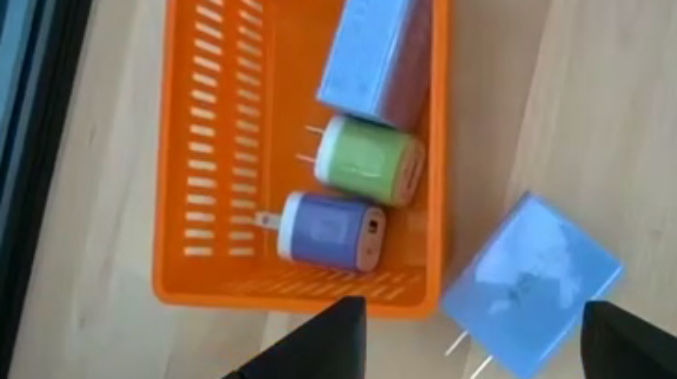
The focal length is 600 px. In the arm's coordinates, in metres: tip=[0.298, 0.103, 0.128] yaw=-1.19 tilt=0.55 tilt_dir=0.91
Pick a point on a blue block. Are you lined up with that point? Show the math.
Blue block: pixel (542, 270)
Spot straight below the gripper: (539, 308)
Gap right in the picture ~ 0.001 m
Gap up in the picture ~ 0.014 m
Picture right, in the arm's axes = (cos(yaw), sin(yaw)) = (cos(-1.19), sin(-1.19)) = (0.372, -0.928)
Picture up, in the arm's axes = (-sin(yaw), cos(yaw)) = (0.928, 0.372)
Move = gap right * picture right + gap up * picture up = 0.001 * (0.372, -0.928) + 0.014 * (0.928, 0.372) = (0.013, 0.004) m
Target = tip + move = (0.298, 0.103) + (0.013, 0.004) = (0.311, 0.107) m
Distance to move = sqrt(0.013**2 + 0.004**2) = 0.014 m
Lined up (within 0.02 m)? 0.014 < 0.02, so yes
